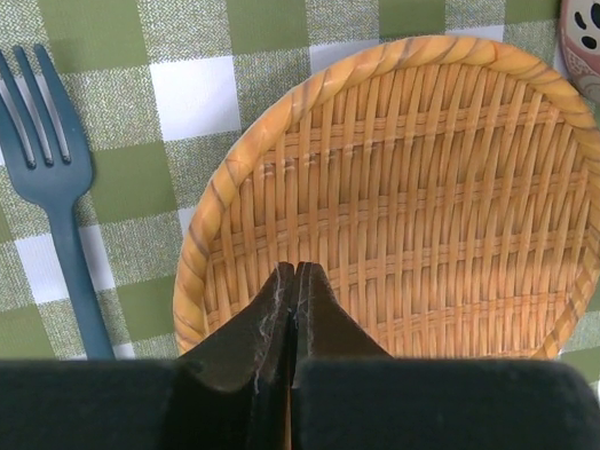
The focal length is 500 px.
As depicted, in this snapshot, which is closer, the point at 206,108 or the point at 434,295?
the point at 206,108

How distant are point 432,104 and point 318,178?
45mm

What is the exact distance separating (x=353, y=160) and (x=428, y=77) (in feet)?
0.12

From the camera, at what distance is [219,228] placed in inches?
6.01

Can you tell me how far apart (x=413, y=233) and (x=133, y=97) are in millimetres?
108

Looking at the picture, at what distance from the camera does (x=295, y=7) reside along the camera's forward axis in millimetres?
153

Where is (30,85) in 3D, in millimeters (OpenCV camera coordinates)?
(-75, -39, 140)

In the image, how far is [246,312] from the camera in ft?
0.34

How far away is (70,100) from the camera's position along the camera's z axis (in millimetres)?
144

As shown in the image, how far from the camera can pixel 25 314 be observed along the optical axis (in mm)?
169

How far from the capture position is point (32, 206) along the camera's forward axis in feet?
0.51

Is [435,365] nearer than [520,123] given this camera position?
Yes

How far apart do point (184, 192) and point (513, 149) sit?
4.71 inches

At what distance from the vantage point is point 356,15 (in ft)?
0.52

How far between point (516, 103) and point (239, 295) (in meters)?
0.12

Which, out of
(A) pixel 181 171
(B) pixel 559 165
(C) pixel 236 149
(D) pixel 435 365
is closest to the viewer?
(D) pixel 435 365

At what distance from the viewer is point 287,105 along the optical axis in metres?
0.14

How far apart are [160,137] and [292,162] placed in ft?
0.14

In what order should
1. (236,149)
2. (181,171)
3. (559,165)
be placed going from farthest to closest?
(559,165)
(181,171)
(236,149)

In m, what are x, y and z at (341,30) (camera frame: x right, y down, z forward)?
(0.014, -0.064, 0.160)

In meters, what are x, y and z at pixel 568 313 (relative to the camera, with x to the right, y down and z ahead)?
(0.120, 0.039, 0.216)

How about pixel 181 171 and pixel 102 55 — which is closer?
pixel 102 55

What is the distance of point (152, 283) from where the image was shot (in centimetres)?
17.7
